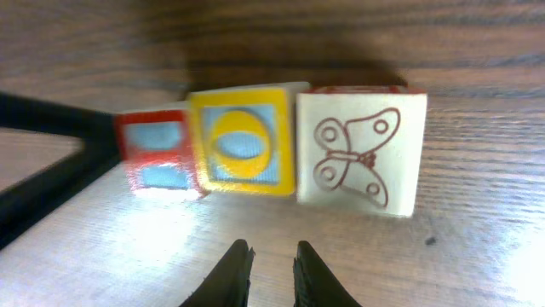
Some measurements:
Q1. Does steering the gripper right carry it toward the butterfly block at x=360, y=122?
A1. Yes

Q2. The red-bordered block at x=171, y=158 is the destination. Which way should the butterfly block at x=360, y=122 be pushed: left or right?
A2. Left

